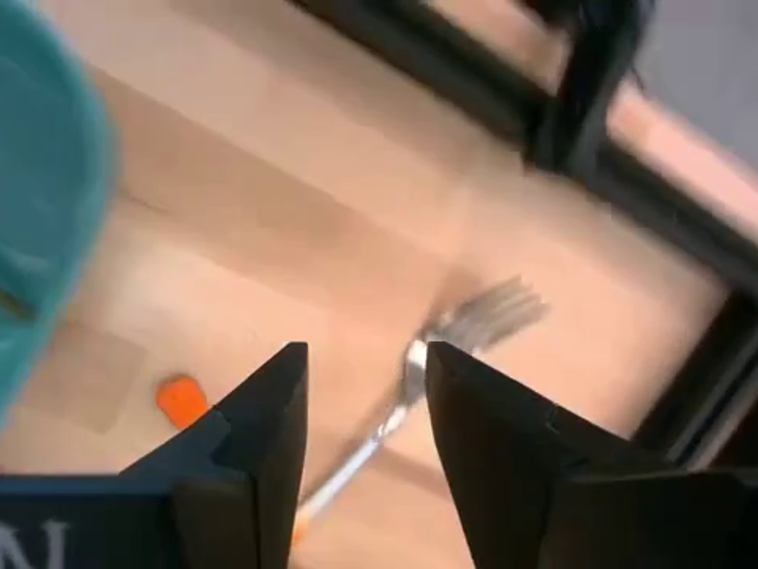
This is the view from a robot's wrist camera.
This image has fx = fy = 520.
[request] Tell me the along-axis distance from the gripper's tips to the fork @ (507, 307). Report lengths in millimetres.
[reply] about 114mm
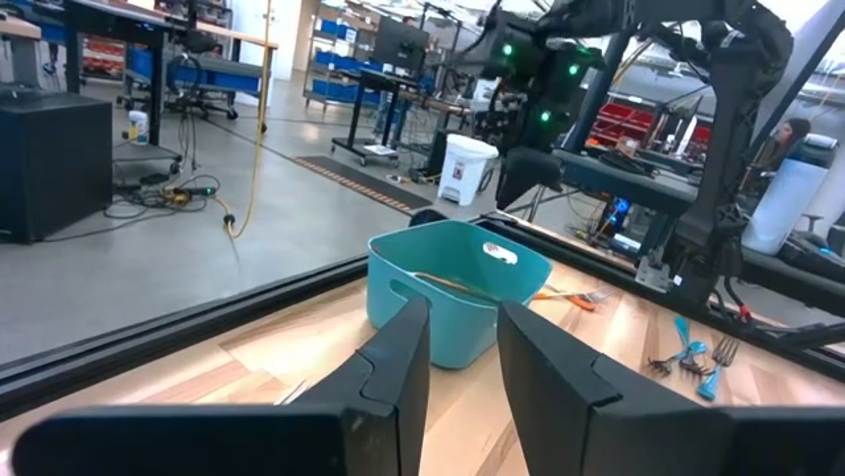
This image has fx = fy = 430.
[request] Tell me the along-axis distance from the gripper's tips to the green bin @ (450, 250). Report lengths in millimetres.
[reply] about 420mm
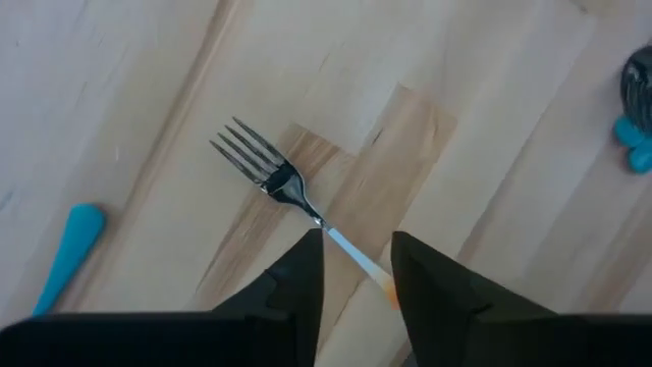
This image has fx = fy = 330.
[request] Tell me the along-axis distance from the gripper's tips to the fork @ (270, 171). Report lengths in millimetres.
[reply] about 82mm
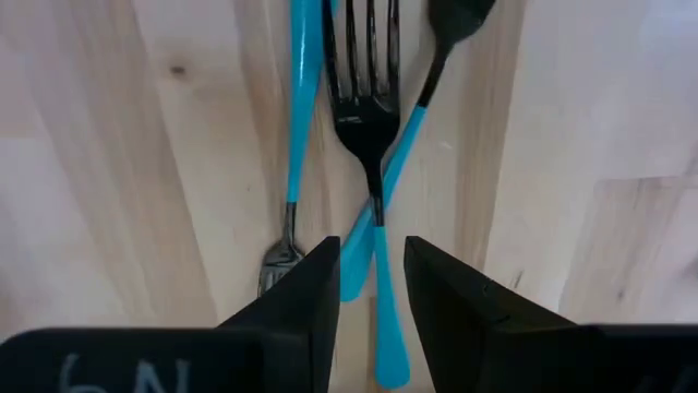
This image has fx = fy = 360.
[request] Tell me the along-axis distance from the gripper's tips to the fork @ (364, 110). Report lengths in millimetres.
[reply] about 41mm
